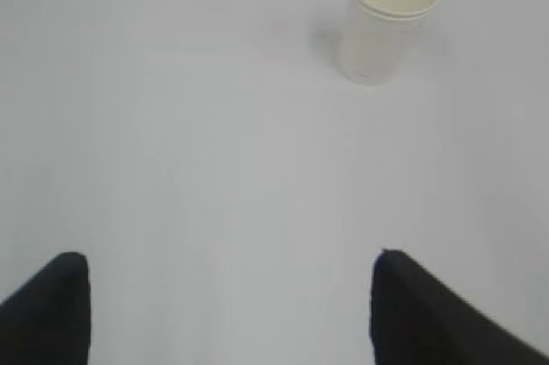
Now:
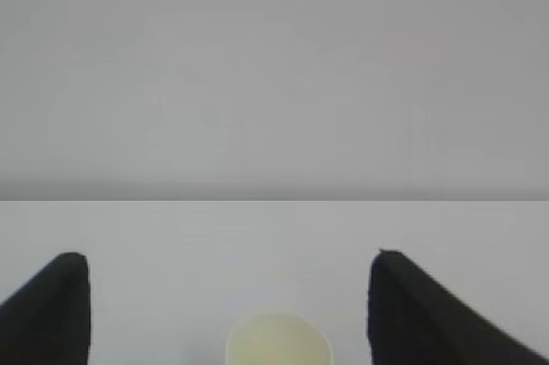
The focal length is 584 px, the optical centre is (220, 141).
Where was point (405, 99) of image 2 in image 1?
out of view
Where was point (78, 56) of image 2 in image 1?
out of view
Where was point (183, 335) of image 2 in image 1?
[310, 6]
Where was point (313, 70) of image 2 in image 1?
out of view
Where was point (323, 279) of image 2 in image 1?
out of view
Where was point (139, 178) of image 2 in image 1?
out of view
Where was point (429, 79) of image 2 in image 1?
out of view
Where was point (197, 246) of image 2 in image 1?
out of view
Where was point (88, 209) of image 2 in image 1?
out of view
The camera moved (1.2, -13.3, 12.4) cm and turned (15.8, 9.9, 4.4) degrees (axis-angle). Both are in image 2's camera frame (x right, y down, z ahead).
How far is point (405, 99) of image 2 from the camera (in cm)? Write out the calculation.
In image 1: out of view, so can't triangulate
Depth ~ 62.3 cm
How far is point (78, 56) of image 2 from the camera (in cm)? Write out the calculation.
In image 1: out of view, so can't triangulate
Depth ~ 54.0 cm
